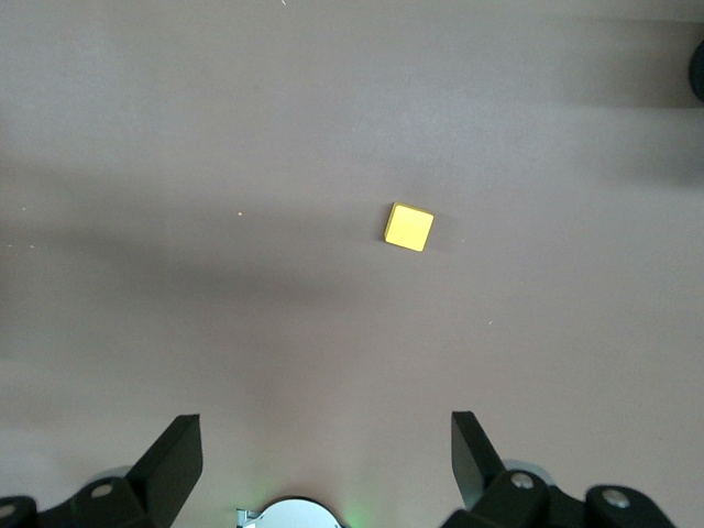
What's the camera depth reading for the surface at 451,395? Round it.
65 centimeters
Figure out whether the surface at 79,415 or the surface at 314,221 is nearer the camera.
the surface at 314,221
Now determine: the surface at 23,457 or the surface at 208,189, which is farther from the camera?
the surface at 23,457
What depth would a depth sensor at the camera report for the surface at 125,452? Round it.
70 centimeters
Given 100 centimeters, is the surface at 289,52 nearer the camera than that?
yes
